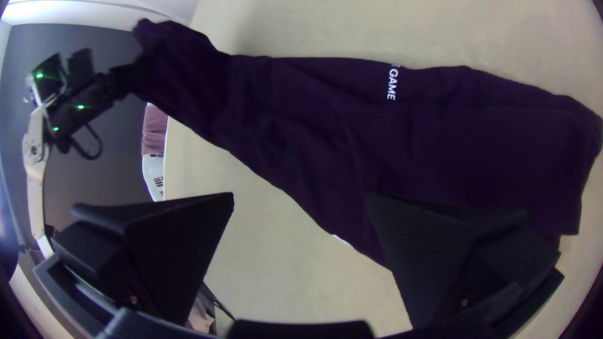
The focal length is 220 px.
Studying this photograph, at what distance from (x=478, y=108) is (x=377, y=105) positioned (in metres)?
0.086

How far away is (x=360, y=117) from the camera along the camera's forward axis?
0.169 meters

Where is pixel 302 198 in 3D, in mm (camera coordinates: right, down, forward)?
(0, 60, 233)

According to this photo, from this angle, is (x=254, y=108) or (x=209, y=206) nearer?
(x=209, y=206)

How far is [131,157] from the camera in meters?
1.126

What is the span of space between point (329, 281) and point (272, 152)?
0.580 feet

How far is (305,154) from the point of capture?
0.687ft

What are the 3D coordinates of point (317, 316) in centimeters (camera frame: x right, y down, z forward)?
(2.2, 24.6, 23.3)

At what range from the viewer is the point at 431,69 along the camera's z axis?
0.152 m

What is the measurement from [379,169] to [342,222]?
0.069 m

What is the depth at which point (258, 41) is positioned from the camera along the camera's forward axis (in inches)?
11.77

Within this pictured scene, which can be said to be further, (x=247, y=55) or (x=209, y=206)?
(x=247, y=55)

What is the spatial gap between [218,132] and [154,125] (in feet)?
2.550

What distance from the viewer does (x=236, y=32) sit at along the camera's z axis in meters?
0.338

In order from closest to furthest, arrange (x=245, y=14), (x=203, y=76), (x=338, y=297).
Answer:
(x=338, y=297) < (x=203, y=76) < (x=245, y=14)

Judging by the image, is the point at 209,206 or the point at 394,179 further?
the point at 394,179

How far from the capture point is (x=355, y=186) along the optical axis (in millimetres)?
186

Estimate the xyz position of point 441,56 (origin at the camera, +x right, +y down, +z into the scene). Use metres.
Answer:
(0.124, -0.078, 0.151)

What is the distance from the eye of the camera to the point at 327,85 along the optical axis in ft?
0.649

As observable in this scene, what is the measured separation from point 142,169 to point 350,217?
105.3 centimetres

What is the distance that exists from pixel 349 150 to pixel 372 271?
5.34 inches

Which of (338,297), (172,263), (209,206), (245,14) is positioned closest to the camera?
(172,263)

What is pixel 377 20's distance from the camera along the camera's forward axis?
187 millimetres
